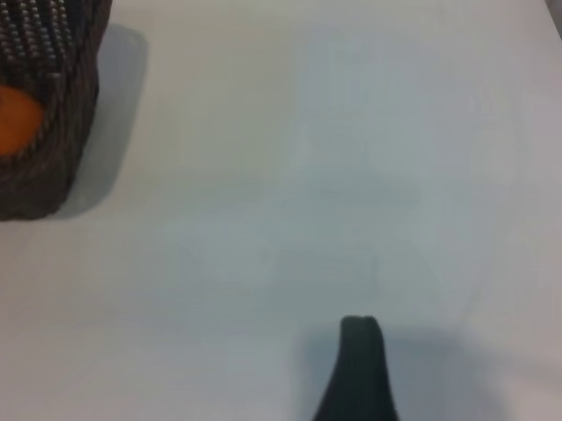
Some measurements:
Which is nearer in depth, point (258, 191) or point (360, 80)?

point (258, 191)

Q: distance between point (89, 392) and point (367, 65)?

37.5cm

Give me the range from the camera to point (408, 121).

43.8cm

Looking at this photo, is point (89, 392) farther from the camera than point (367, 65)? True or false?

false

What's the camera depth reading for point (502, 33)?

51.7cm

What is the distance between the camera and point (398, 136)?

42.7cm

